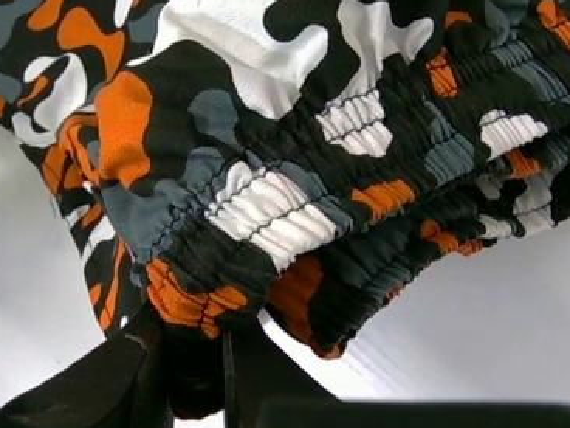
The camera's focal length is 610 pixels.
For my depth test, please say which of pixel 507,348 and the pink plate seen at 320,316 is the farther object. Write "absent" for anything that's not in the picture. absent
i need the depth for pixel 236,33
Round it. About 13 centimeters.
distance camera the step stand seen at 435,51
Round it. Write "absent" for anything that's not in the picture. absent
What's the distance between pixel 243,196 and the waistband seen at 336,203? Round it. Write "absent" for anything that's not in the picture. About 2 centimeters.
